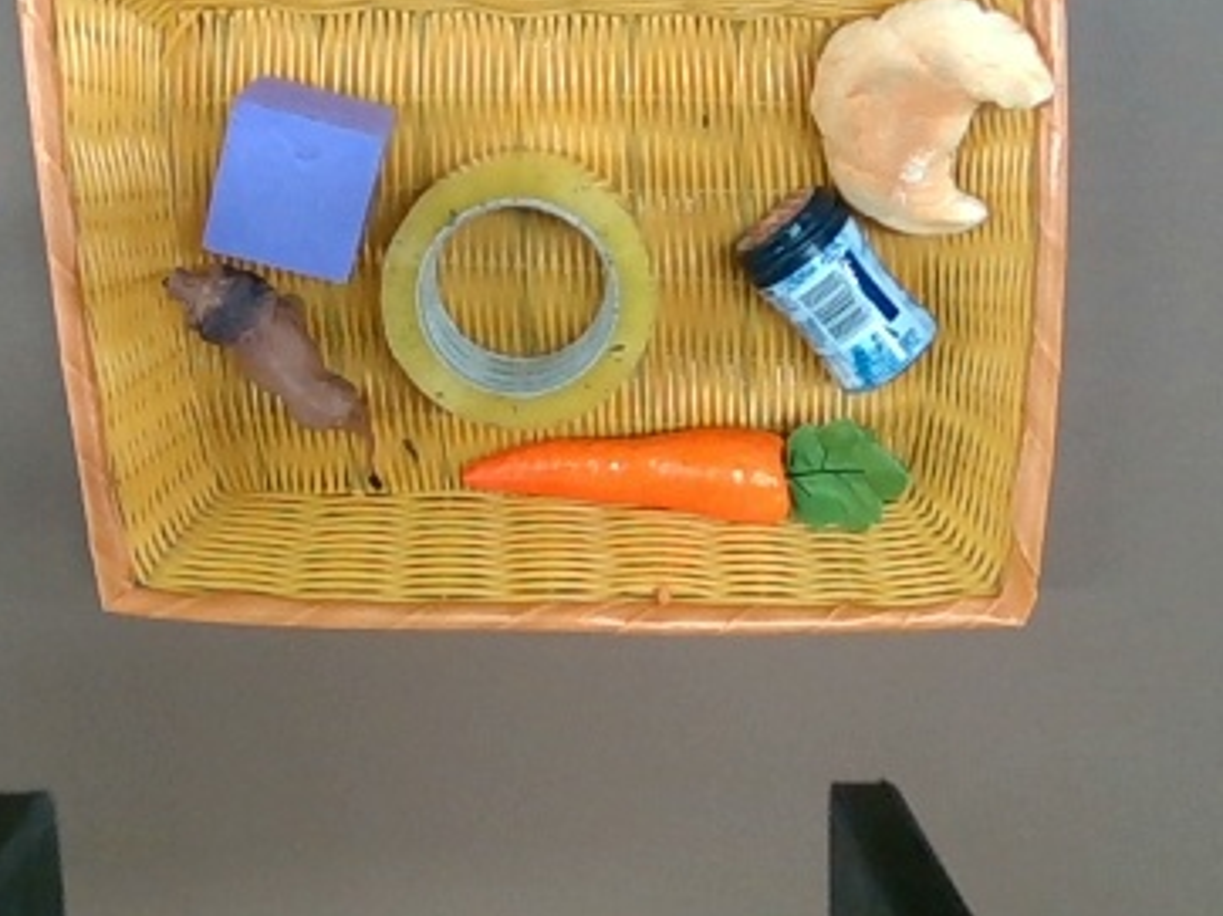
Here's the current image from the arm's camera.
If a claw at its widest opening fit the tape at (508,390) with no room to spare, could it pick up the brown basket at (643,45)? Answer: no
To push the tape at (508,390) away from the purple block at (305,147), which side of the tape at (508,390) does my hand go on, right or left, from the camera's view? Answer: left
Between the claim that the tape at (508,390) is further left than the purple block at (305,147) and the claim that the purple block at (305,147) is further left than the tape at (508,390), which is correct, the second claim or the first claim? Answer: the second claim
For the sentence 'the tape at (508,390) is ___ than the brown basket at (643,45)', which word would give a wrong statement, bigger or smaller? Answer: bigger
